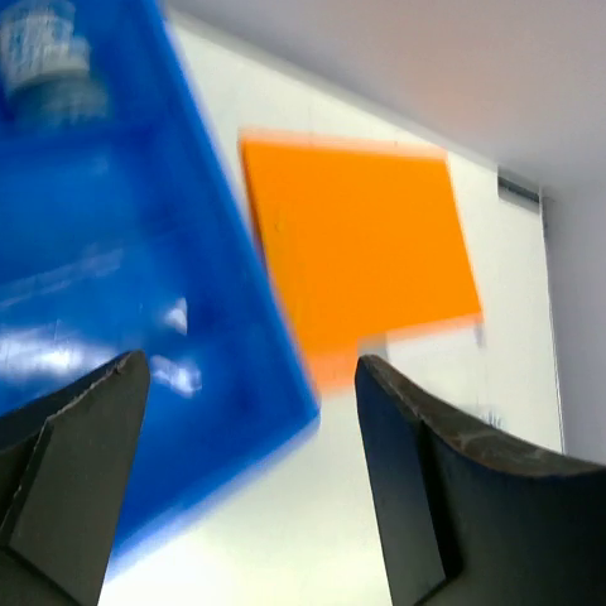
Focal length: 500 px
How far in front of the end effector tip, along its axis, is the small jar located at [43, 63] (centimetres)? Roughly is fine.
25 centimetres

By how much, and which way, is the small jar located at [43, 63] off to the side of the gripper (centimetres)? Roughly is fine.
15 centimetres to the left

